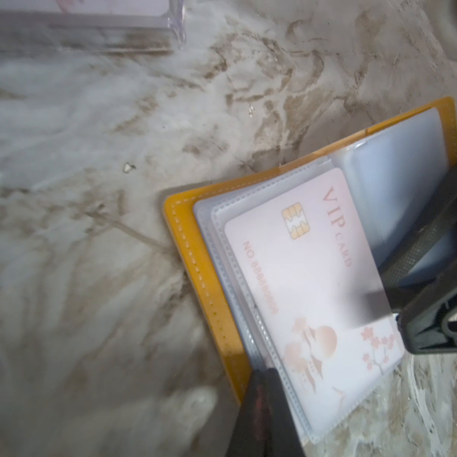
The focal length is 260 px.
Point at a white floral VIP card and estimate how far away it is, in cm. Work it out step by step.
Location: (297, 242)
Edge pixels: (280, 194), (359, 401)
Apparent size = √((359 - 280)² + (401 - 194)²) = 222 px
True size ≈ 8.7 cm
Depth = focal length × true size / apparent size = 260 × 8.7 / 222 = 10.2 cm
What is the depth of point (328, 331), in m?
0.102
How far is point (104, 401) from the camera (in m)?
0.076
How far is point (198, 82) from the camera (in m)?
0.113
